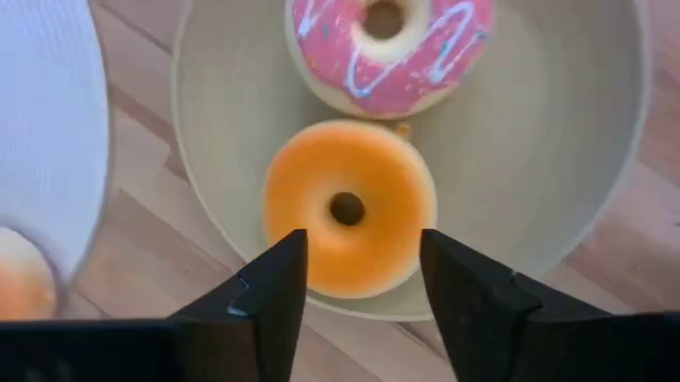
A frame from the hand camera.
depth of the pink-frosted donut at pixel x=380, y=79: 13 cm
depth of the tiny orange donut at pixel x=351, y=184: 15 cm
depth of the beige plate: 16 cm
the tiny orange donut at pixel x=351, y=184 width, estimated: 8 cm
